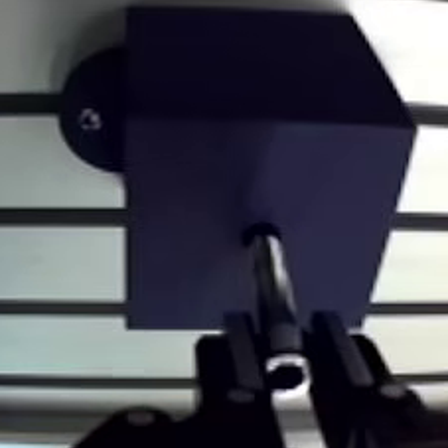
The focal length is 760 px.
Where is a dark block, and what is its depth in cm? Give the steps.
Position in the image: (269, 127)
Edges: (125, 168), (405, 168)
Apparent size = 405 - 125 = 280 px
Actual size: about 7.3 cm
Depth = focal length * actual size / apparent size = 760 * 7.3 / 280 = 19.8 cm
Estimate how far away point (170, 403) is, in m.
0.368
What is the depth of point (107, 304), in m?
0.327
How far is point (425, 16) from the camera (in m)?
0.231
